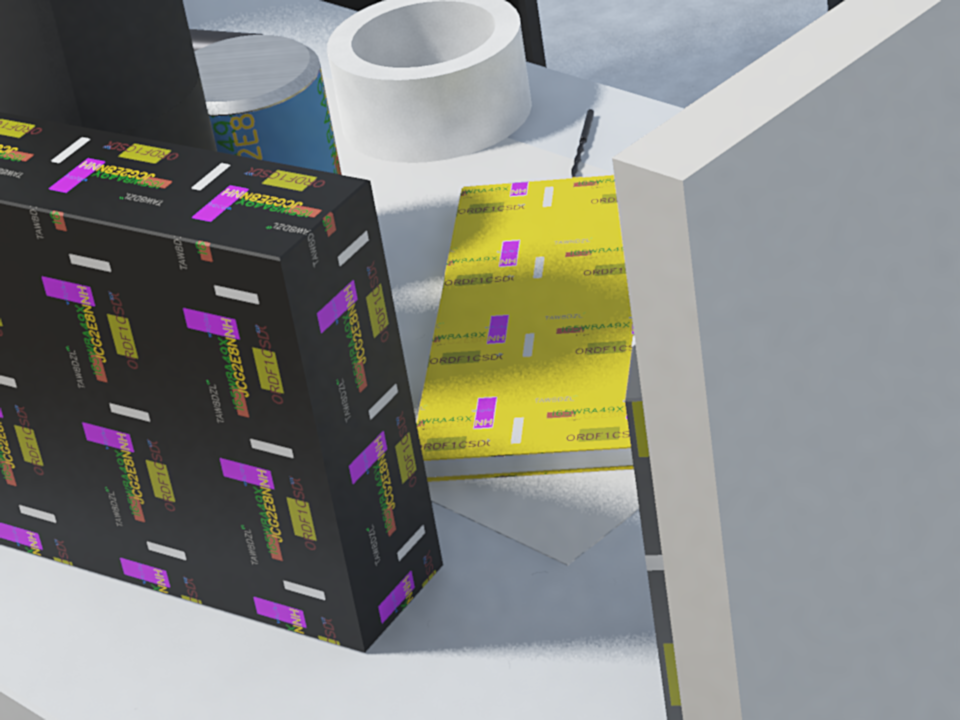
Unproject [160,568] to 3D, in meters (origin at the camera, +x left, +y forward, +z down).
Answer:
(0.128, 1.004, 0.084)

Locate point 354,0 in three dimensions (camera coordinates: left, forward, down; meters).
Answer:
(0.123, 2.448, -0.352)

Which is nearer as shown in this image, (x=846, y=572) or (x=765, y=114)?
(x=765, y=114)

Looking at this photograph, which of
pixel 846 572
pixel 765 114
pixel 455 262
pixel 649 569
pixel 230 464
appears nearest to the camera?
pixel 765 114

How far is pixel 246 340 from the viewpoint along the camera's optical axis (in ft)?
2.946

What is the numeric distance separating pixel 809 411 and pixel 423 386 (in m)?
0.523

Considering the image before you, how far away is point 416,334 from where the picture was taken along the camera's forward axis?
45.15 inches

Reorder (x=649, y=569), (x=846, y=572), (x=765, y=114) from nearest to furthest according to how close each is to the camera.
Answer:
(x=765, y=114) → (x=846, y=572) → (x=649, y=569)

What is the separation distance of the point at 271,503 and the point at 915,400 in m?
0.365

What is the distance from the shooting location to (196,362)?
36.22 inches

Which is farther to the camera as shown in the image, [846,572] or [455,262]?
[455,262]

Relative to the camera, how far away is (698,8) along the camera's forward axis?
3404 millimetres

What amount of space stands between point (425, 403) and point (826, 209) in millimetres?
513

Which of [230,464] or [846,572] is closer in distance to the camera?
[846,572]

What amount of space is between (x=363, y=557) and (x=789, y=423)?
0.379 m

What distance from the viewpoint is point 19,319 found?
963mm

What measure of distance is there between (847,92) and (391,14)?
77.9 cm

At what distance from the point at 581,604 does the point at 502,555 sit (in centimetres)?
4.7

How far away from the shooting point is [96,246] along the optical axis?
2.998 feet

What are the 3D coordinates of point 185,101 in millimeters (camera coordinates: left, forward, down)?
(122, 1033, -107)

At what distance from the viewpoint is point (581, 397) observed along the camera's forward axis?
3.493ft

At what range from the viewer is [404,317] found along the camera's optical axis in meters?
1.160

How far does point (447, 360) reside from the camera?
110.3 centimetres
